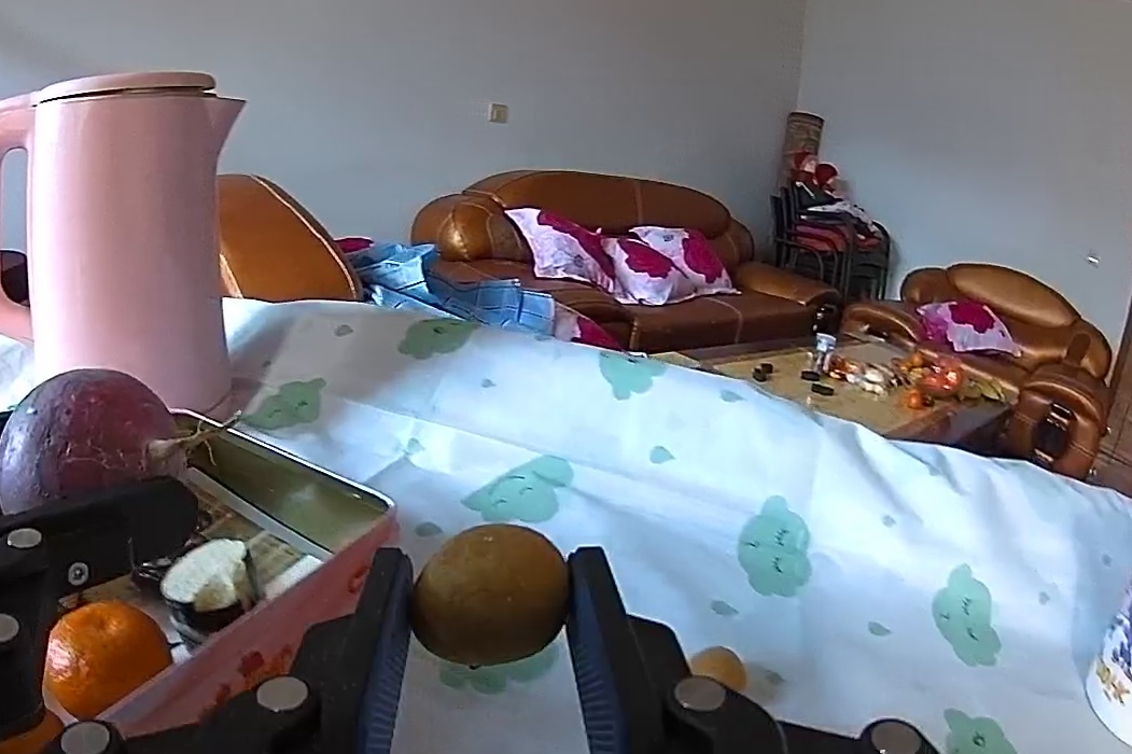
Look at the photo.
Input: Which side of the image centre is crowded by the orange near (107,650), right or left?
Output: Left
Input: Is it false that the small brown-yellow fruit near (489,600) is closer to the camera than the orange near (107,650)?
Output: No
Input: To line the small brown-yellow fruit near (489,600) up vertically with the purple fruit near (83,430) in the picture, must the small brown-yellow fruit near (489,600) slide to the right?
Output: No
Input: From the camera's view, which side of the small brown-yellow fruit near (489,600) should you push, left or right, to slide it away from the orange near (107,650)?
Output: Left
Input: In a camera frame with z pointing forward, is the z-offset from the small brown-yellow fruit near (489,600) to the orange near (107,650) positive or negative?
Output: Positive
